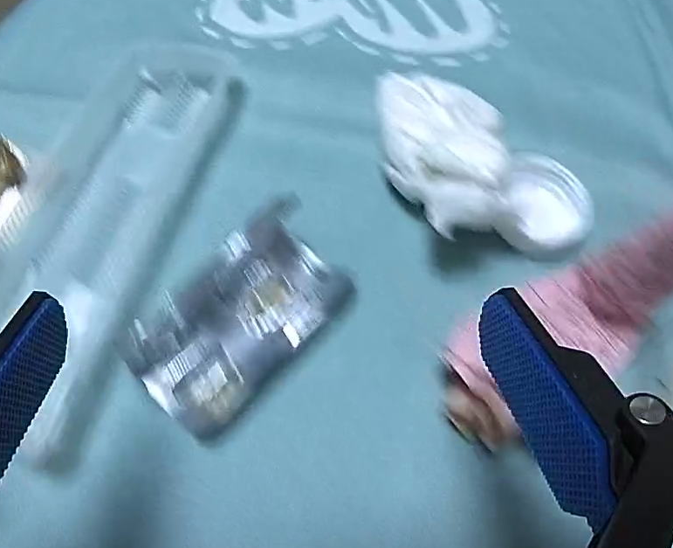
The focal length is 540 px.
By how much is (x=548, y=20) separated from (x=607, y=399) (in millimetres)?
258

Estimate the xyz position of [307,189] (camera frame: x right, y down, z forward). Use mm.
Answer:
(-11, -32, 204)

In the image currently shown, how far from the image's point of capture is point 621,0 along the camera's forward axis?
0.939 feet

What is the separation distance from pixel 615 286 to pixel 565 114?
106 millimetres

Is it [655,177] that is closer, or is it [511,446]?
[511,446]

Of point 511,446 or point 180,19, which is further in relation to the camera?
point 180,19

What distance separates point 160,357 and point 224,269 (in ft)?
0.125

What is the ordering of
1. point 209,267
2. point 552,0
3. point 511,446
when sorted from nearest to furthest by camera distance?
point 511,446
point 209,267
point 552,0

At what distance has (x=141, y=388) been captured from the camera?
0.536 ft

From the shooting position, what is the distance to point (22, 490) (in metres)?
0.142

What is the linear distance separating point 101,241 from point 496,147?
146 mm

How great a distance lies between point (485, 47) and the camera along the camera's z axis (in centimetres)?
25.1

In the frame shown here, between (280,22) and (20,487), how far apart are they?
24.2cm

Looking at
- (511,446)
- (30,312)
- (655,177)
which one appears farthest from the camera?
(655,177)

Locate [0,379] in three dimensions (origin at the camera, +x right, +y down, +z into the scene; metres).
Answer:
(-0.057, 0.021, 0.079)

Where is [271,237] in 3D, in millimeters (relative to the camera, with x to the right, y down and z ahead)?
(-23, -13, 191)

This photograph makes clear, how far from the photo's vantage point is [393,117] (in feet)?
0.647

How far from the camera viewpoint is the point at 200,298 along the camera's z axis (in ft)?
0.587

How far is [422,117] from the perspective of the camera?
191 millimetres

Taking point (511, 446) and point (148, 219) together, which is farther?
point (148, 219)

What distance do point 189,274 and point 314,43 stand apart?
136 millimetres

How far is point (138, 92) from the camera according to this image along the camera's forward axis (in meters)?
0.225

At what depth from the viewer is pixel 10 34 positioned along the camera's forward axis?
0.813ft
